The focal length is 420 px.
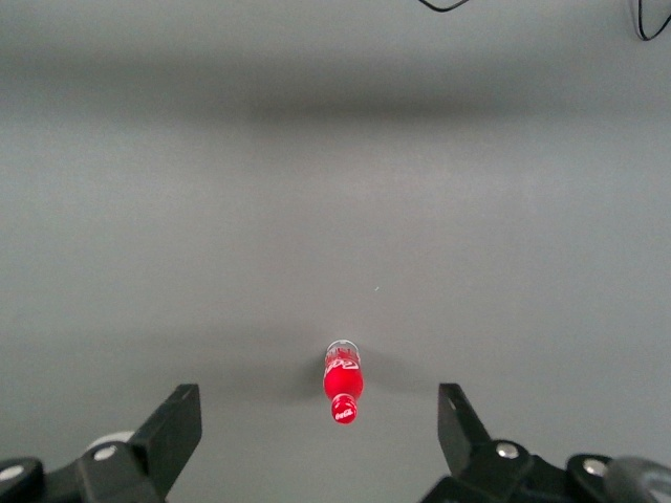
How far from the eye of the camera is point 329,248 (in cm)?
62.2

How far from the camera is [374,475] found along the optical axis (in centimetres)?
65.4

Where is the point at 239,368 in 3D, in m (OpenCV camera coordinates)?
(-0.156, 0.183, 0.633)

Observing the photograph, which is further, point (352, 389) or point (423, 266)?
point (423, 266)

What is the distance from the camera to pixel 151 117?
1.982 ft

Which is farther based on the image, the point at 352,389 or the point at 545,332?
the point at 545,332

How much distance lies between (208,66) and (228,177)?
0.521ft

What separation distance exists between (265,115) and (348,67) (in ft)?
0.45

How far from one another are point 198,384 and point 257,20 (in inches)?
21.67

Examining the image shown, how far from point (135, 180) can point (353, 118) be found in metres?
0.33

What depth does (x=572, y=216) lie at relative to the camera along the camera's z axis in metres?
0.62

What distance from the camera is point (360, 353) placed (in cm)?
63.3

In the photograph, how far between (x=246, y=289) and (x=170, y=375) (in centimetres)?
18.2

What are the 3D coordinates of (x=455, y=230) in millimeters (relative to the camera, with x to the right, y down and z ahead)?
(169, -28, 619)

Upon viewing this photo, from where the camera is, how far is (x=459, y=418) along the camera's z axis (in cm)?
11.5

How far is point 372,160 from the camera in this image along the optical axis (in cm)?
61.2

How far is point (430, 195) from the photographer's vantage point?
615 millimetres

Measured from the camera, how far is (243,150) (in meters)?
0.61

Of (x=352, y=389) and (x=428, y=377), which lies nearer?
(x=352, y=389)

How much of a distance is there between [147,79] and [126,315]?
34.9cm

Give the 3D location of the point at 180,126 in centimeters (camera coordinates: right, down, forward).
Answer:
(-23.3, -17.7, 60.6)
